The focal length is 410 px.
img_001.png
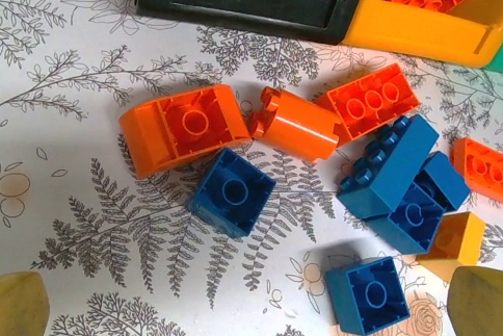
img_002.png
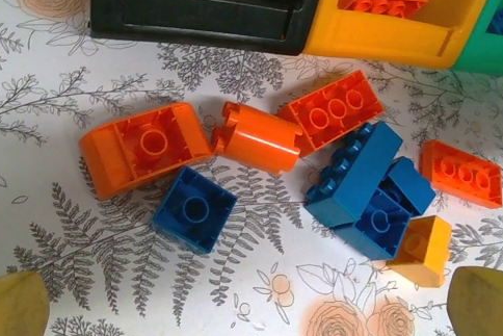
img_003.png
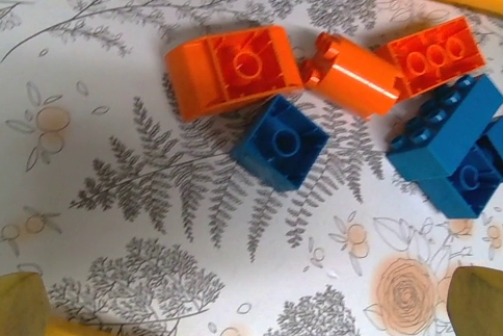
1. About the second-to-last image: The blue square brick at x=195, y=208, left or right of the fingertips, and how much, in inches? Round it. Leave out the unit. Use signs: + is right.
-1
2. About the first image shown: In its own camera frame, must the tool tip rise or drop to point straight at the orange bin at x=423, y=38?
up
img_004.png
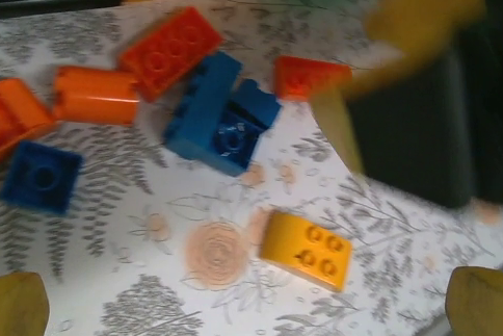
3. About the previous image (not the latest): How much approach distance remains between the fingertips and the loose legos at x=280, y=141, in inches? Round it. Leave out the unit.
4
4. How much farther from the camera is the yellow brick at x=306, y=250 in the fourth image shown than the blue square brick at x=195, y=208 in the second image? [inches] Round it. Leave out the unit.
2
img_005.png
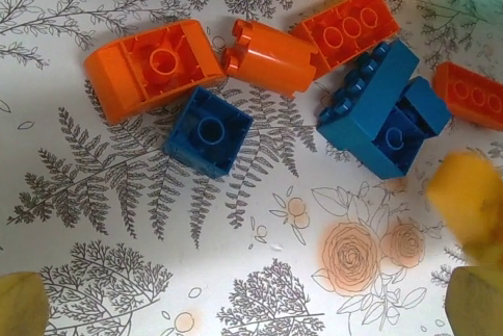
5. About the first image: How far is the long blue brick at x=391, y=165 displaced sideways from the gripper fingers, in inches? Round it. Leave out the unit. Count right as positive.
3
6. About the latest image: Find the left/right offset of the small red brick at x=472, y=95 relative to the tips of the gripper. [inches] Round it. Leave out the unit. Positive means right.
6
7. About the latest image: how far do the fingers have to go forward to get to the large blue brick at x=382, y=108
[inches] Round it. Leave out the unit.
5
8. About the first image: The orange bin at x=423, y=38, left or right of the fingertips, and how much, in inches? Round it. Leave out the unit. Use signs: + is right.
4
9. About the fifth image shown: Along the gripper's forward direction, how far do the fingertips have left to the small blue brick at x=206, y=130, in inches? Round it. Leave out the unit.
4
